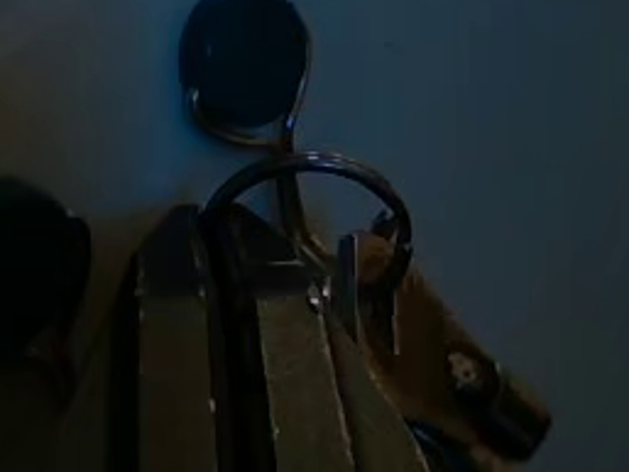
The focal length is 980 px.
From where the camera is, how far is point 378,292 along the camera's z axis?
110 millimetres

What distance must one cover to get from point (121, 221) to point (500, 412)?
47 mm

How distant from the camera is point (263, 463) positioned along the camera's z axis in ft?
0.243

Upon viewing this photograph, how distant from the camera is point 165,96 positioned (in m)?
0.116

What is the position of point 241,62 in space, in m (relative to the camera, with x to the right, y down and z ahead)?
(-0.009, -0.022, 0.122)

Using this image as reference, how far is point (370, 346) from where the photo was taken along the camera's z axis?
0.360 feet

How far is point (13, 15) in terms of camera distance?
10.1cm

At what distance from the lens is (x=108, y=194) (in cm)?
11.3

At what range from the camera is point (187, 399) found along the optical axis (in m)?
0.076

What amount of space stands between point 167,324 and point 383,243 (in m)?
0.036

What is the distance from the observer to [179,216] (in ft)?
0.316

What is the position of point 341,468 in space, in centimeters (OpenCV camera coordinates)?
(0.2, 1.6, 7.4)

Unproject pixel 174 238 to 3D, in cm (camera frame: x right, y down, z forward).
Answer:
(-1.3, 0.0, 9.4)

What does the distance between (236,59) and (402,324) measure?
37mm

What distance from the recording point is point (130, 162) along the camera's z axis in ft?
0.373
